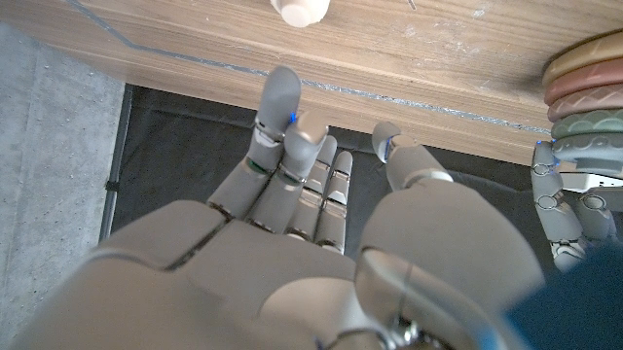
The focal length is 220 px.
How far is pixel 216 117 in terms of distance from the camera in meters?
0.60

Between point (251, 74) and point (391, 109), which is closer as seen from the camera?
point (251, 74)

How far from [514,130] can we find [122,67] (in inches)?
31.08

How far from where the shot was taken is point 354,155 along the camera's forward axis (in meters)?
0.62

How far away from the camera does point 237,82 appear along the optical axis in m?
0.42

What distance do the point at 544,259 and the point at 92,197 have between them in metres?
1.31

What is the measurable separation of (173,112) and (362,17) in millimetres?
589

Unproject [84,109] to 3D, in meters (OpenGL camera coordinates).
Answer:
(-0.551, 0.162, -0.519)

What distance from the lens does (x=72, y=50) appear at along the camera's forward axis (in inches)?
16.47

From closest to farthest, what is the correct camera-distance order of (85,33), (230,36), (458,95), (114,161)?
(230,36) < (458,95) < (85,33) < (114,161)

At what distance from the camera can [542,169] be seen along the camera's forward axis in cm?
22.3

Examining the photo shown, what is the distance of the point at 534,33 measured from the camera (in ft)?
0.60

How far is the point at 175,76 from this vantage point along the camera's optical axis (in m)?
0.45

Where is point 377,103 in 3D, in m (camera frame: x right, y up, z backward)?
(0.112, 0.132, -0.391)

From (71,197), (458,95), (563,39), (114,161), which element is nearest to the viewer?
(563,39)

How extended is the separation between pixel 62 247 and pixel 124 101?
37.2 cm

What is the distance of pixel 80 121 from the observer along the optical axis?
1.693 ft

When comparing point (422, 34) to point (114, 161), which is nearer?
point (422, 34)

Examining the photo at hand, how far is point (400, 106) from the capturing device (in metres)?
0.39

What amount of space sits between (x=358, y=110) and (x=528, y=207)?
63.1 centimetres

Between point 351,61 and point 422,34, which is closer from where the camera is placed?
point 422,34

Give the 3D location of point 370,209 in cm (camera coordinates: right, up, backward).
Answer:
(16.0, -7.2, -63.0)

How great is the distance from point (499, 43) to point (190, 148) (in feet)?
2.16
